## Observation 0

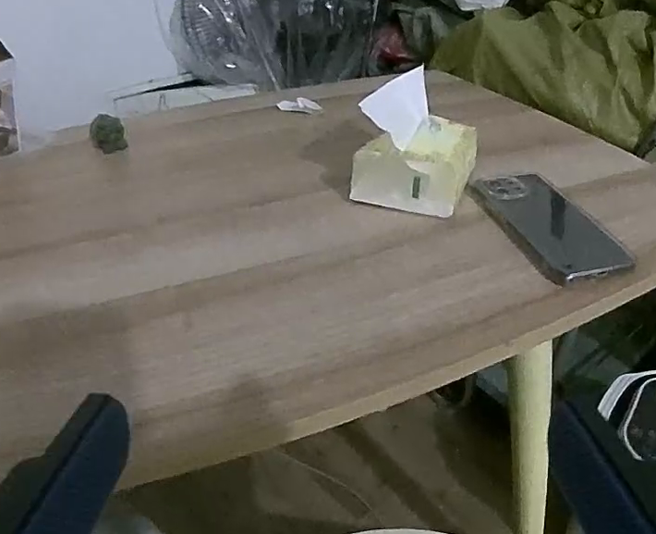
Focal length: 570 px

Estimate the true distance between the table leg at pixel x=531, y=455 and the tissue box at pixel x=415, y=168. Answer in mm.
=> 354
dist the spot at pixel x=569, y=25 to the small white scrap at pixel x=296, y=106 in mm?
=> 443
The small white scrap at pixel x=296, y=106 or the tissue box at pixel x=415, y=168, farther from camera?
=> small white scrap
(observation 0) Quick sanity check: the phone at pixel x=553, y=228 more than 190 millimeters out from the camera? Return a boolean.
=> True
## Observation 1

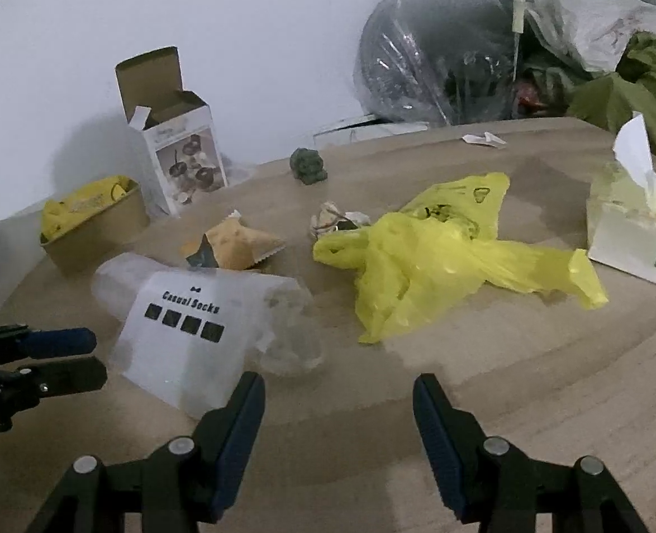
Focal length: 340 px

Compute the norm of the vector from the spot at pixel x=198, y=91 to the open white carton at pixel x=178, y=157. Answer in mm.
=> 337
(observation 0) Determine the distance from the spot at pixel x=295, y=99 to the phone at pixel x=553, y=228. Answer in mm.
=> 458
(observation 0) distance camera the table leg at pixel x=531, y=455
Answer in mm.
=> 580
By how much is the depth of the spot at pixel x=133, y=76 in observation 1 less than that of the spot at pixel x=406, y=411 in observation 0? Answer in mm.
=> 880
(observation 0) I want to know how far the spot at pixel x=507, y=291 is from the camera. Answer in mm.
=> 378
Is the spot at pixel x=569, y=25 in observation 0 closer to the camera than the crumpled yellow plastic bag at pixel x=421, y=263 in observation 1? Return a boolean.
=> False
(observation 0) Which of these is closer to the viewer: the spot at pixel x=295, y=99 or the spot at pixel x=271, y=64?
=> spot at pixel x=295, y=99
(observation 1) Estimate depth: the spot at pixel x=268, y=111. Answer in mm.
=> 693
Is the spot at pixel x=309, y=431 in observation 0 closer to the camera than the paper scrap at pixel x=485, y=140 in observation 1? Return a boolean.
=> True
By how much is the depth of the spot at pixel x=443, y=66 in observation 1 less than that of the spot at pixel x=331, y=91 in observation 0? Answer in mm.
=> 220
